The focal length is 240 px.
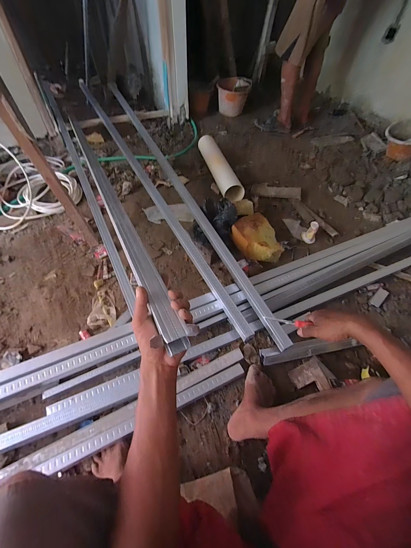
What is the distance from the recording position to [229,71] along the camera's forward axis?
1.774 meters

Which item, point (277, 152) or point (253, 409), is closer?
point (253, 409)

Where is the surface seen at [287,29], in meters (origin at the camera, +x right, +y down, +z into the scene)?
(0.508, -1.517, 1.471)

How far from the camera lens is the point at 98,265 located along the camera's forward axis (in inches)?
41.92

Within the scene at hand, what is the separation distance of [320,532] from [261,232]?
899mm

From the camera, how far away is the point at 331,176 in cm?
143.6

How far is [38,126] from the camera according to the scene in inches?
55.78

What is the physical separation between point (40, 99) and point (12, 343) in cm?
136.2

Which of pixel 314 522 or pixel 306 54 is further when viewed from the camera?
pixel 306 54

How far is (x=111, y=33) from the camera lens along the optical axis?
191.7 cm

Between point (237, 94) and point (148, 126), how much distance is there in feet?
2.500

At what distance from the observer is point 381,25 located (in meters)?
1.485

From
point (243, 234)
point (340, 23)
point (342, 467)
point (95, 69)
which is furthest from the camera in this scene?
point (95, 69)

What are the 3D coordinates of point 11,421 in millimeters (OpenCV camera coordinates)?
(-561, 428, 687)

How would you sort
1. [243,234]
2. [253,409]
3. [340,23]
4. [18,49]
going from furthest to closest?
[340,23] > [18,49] > [243,234] > [253,409]

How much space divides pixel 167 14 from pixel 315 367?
190.1cm

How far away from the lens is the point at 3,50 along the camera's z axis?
1150 mm

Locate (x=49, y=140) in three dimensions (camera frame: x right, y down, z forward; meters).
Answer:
(-0.983, -0.840, 1.491)

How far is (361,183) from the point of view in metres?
1.396

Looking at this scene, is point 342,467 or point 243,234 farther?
point 243,234

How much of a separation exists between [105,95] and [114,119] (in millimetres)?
796

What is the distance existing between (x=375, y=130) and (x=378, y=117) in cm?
8.1

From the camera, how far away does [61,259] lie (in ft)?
3.561
